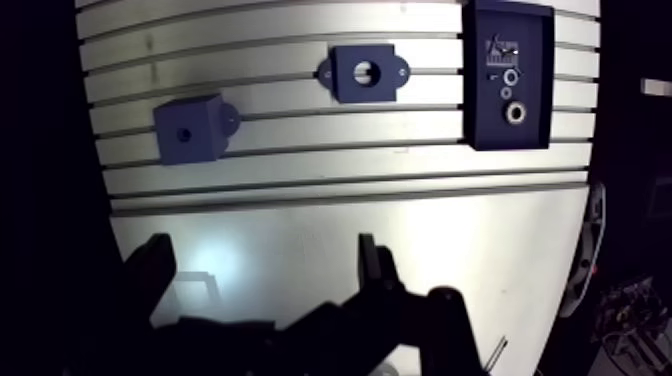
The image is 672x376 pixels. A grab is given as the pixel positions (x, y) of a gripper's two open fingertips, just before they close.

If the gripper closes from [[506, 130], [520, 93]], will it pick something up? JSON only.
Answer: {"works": true}

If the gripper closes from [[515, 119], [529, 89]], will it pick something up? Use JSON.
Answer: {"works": false, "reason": "finger_hits_object"}

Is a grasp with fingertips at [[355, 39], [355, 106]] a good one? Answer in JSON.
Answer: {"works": true}

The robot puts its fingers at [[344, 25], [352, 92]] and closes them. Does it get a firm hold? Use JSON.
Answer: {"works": false, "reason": "finger_hits_object"}

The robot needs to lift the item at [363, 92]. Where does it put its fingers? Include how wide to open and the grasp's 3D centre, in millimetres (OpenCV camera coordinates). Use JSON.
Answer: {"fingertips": [[354, 39], [357, 106]], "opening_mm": 90, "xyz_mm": [31, -162, 477]}

